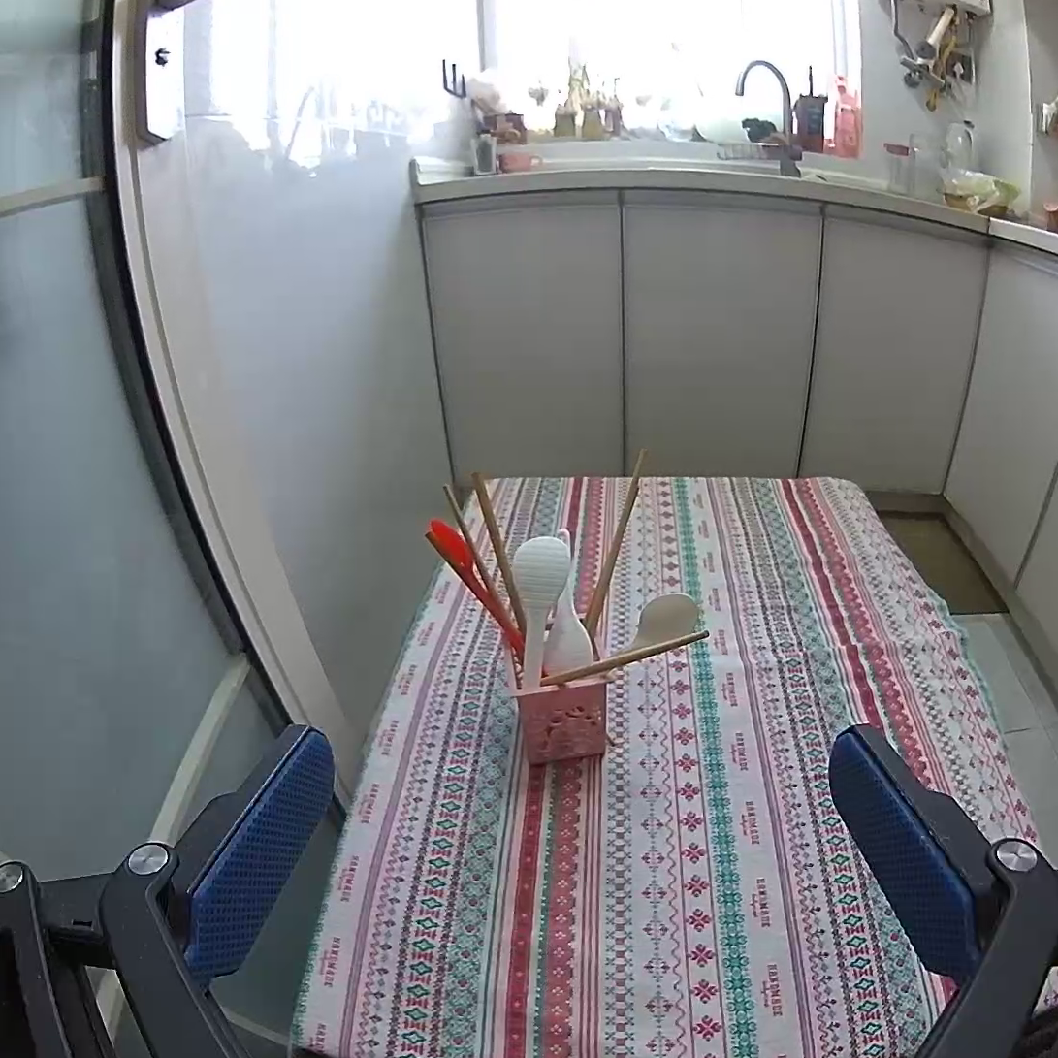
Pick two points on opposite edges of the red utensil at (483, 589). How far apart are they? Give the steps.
Actual size ≈ 11.5 cm
Edges: (431, 521), (522, 639)
Size in the image = √((522 - 431)² + (639 - 521)²) = 149 px
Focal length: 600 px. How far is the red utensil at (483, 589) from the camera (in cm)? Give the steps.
Distance = focal length · actual size / size in the image = 600 · 11.5 / 149 = 46.3 cm
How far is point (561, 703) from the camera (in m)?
0.44
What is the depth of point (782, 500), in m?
0.83
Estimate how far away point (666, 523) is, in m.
0.80
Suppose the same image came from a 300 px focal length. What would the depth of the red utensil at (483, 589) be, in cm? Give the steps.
Distance = focal length · actual size / size in the image = 300 · 11.5 / 149 = 23.2 cm
